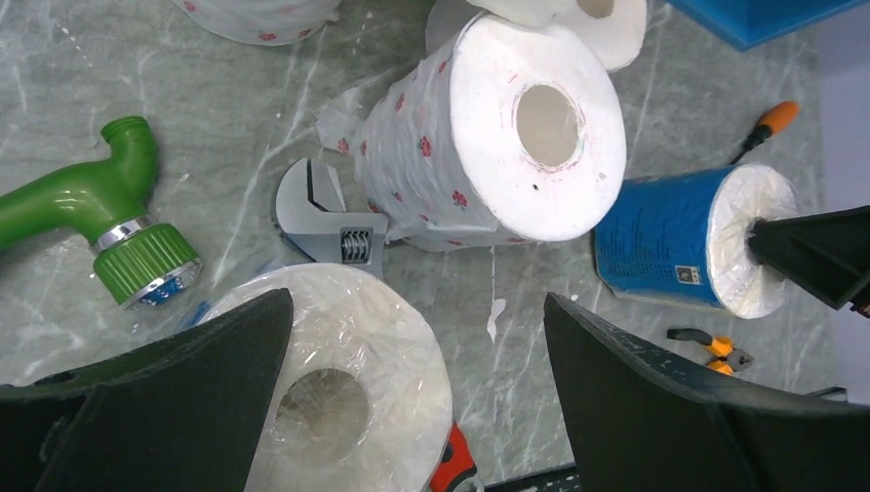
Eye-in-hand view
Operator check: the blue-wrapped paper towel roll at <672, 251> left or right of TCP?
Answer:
Right
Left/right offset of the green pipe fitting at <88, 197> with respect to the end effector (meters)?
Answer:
0.144 m to the left
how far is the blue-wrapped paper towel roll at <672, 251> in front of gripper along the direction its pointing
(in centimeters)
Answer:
11.2 cm
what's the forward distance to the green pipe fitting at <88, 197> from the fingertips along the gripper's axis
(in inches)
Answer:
2.2 in
